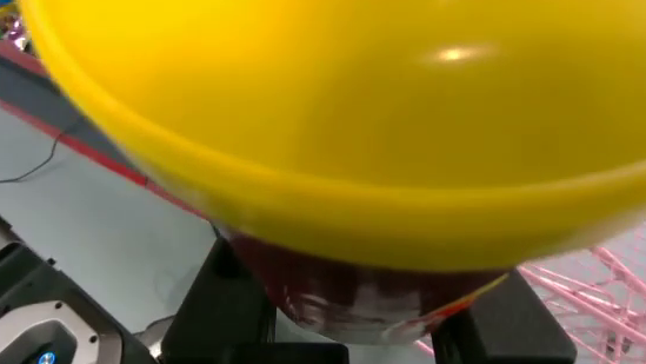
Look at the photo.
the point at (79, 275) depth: 4.1 feet
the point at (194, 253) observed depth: 4.2 feet
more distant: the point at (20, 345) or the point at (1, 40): the point at (1, 40)
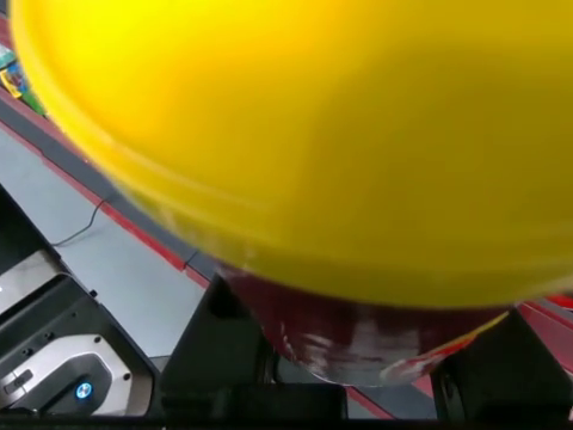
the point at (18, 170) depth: 5.4 feet
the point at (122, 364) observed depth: 1.4 feet
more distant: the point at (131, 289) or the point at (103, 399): the point at (131, 289)
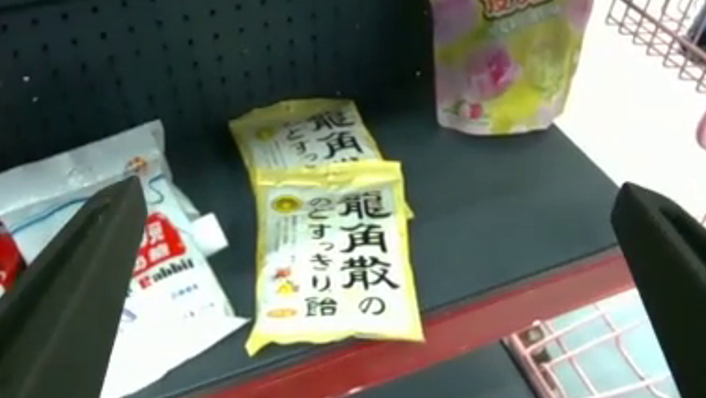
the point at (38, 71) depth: 1.7 feet
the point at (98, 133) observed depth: 1.9 feet
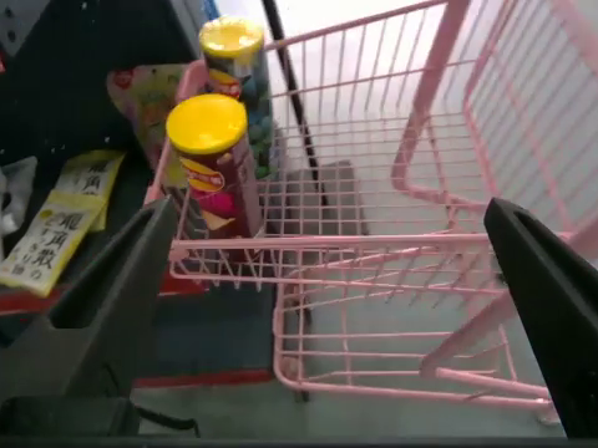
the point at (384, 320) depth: 3.4 feet
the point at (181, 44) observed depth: 2.1 feet
